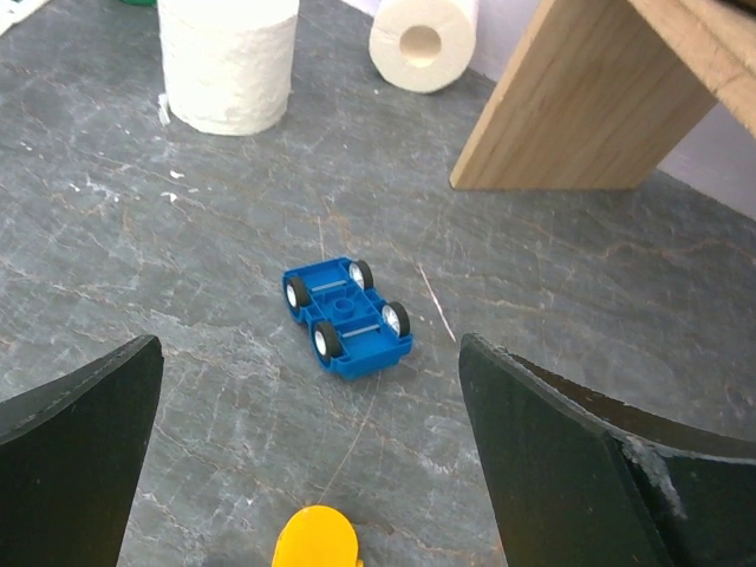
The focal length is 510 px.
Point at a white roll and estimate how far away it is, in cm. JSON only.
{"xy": [228, 38], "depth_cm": 37.7}
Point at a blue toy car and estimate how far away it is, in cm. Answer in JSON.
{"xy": [357, 324], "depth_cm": 32.5}
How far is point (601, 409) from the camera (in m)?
0.089
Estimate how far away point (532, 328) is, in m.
0.386
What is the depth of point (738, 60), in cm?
21.6
